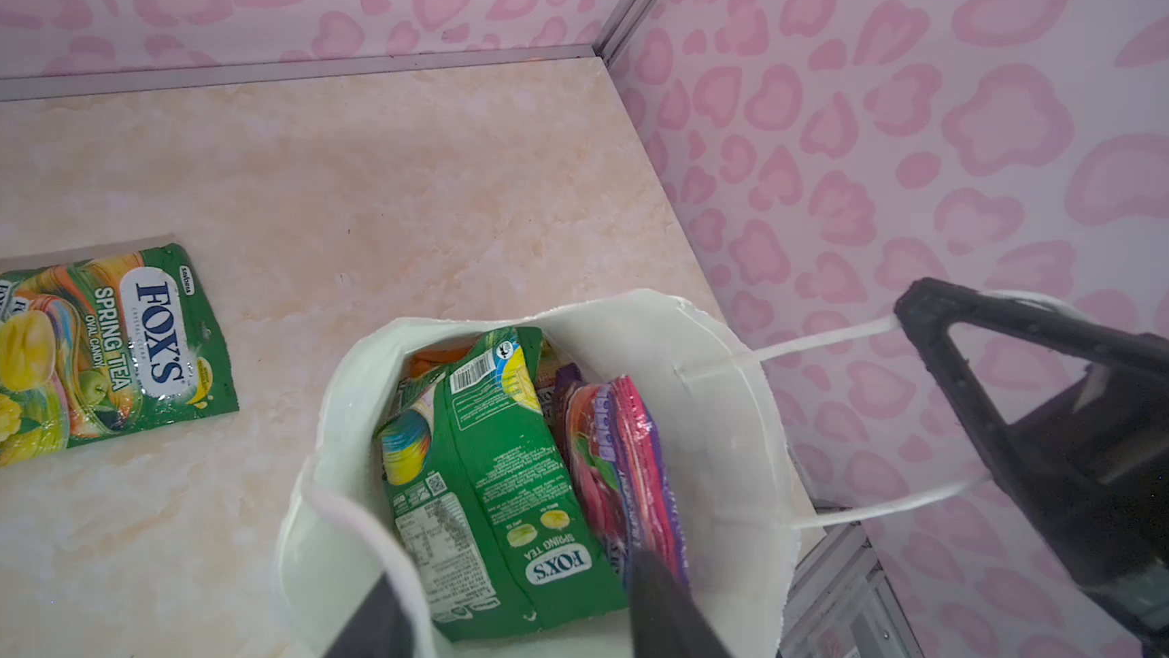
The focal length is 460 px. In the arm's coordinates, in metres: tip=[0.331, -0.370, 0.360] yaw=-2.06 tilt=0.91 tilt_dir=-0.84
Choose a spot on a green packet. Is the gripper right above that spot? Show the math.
Green packet: at (71, 354)
Where the gripper would land: (353, 523)
Error right in the picture ≈ -0.207 m
Error up in the picture ≈ 0.108 m
Picture right, in the arm's axes = (cos(yaw), sin(yaw)) = (cos(-2.06), sin(-2.06)) = (-0.470, -0.883)
Picture up, in the arm's axes = (-sin(yaw), cos(yaw)) = (0.883, -0.470)
Move = error right · picture right + error up · picture up = -0.207 · (-0.470, -0.883) + 0.108 · (0.883, -0.470) = (0.193, 0.132) m
Target = tip + move = (0.331, -0.370) + (0.193, 0.132) = (0.524, -0.238) m
Distance to move = √(0.193² + 0.132²) = 0.234 m
Lined up (within 0.02 m)? 0.234 ≥ 0.02, so no
